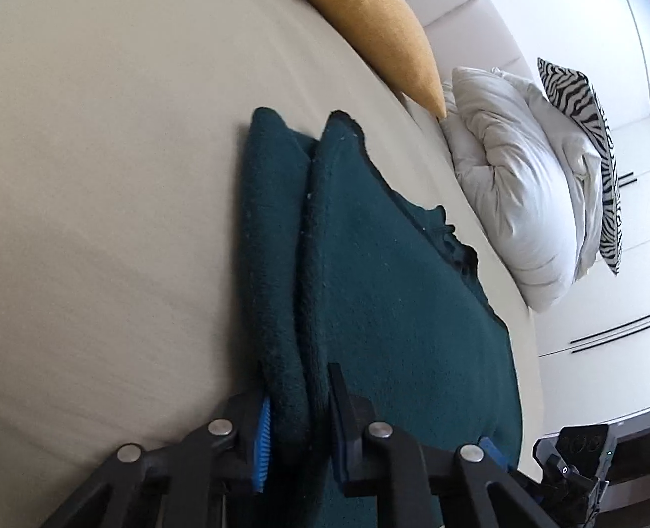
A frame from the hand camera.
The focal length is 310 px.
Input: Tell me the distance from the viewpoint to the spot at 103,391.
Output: 2.4 in
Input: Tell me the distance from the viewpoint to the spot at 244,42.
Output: 7.0 in
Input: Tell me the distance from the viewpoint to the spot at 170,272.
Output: 3.6 in
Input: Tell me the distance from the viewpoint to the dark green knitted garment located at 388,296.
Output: 6.8 in
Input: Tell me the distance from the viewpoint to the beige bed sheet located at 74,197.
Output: 2.8 in
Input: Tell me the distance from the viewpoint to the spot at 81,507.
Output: 1.4 in
